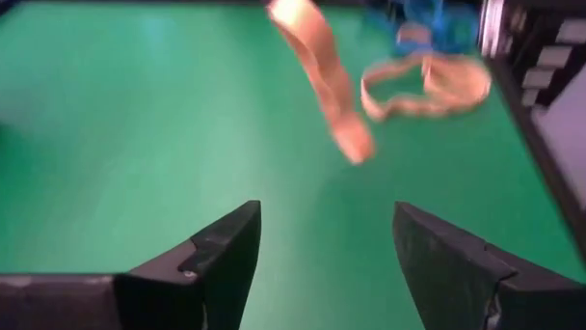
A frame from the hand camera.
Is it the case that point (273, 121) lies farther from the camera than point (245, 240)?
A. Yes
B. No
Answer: A.
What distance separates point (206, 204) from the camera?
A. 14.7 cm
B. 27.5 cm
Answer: B.
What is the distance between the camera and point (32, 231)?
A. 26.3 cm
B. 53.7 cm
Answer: A.
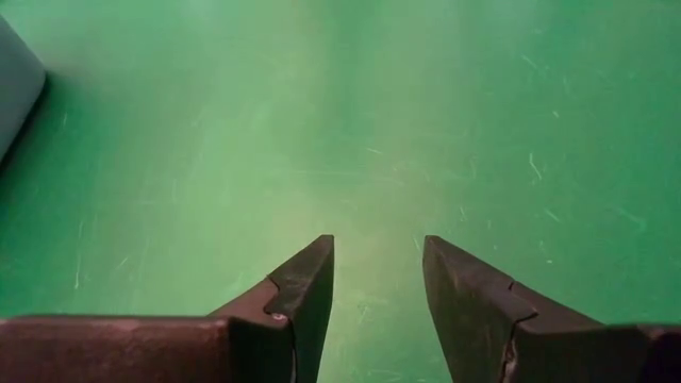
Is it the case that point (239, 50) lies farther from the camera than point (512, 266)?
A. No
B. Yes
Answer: B.
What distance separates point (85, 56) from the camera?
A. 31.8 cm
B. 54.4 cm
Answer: A.
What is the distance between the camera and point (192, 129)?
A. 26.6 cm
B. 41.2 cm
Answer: A.
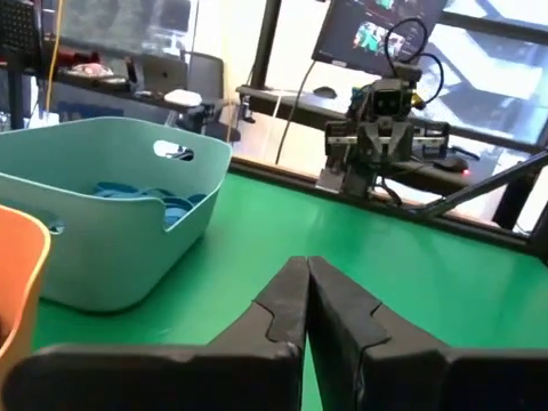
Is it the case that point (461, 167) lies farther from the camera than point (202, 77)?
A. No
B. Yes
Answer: A.
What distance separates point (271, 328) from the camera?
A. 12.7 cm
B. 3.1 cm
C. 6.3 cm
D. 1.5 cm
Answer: C.
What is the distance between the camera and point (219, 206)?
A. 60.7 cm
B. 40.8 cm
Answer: A.
